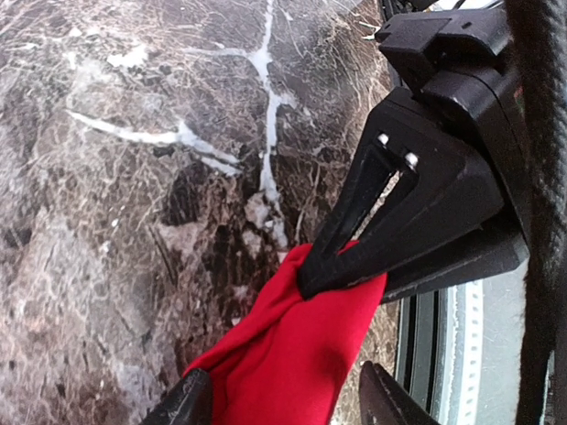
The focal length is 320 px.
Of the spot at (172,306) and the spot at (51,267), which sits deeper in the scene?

spot at (172,306)

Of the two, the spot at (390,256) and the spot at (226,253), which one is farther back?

spot at (226,253)

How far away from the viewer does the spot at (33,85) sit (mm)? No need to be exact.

85

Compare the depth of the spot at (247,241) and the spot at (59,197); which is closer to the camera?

spot at (59,197)

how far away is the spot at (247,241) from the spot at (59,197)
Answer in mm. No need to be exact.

71

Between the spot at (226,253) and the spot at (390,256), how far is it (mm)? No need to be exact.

59

